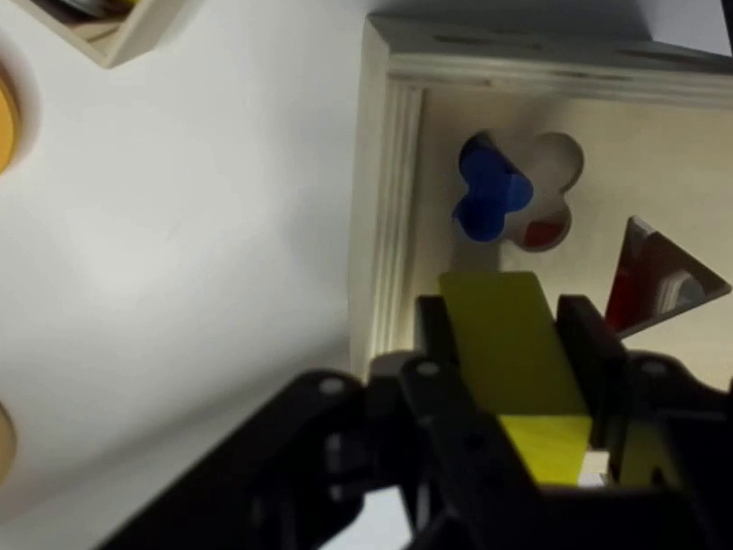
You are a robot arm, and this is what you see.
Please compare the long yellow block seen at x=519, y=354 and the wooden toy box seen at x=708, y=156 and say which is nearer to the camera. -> The long yellow block, it seems.
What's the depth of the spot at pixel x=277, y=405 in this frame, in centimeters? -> 11.5 centimeters.
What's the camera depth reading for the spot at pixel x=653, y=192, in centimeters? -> About 20.3 centimeters from the camera.
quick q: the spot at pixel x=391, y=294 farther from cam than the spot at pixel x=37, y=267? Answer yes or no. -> no
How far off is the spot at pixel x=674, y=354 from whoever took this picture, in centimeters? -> Close to 23.0 centimeters.
